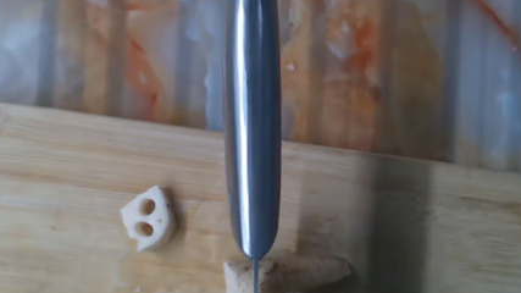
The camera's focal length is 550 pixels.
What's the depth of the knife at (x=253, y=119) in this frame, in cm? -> Roughly 16.0 centimeters
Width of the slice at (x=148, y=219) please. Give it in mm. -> Roughly 27 millimeters
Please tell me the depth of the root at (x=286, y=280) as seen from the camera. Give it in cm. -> Roughly 29.9 centimeters
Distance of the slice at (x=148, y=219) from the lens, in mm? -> Roughly 296 millimeters
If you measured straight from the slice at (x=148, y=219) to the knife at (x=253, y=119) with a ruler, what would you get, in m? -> Roughly 0.154 meters
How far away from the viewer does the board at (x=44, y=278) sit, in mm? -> Roughly 305 millimeters
